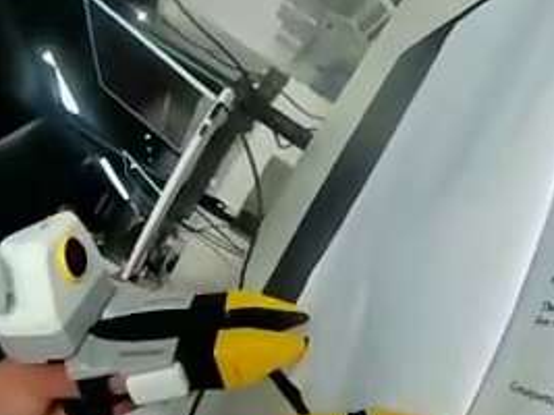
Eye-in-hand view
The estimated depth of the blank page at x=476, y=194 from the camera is 15.3 cm.
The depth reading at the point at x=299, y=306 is 26.3 cm.
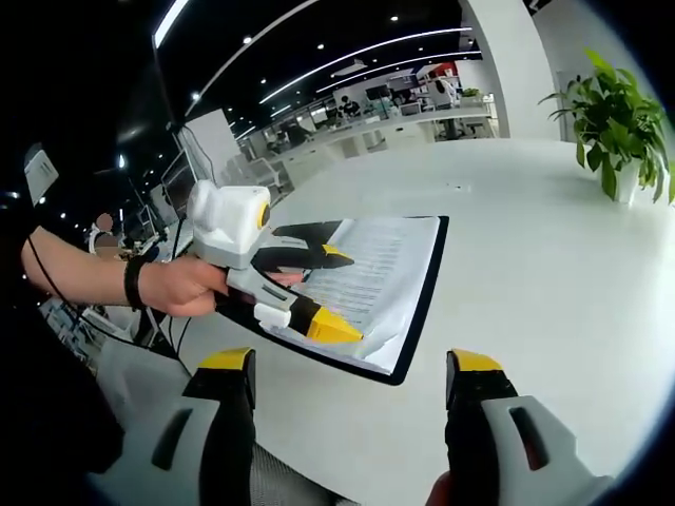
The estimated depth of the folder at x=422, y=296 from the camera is 27.2 cm.
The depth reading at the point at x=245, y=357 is 12.4 cm.
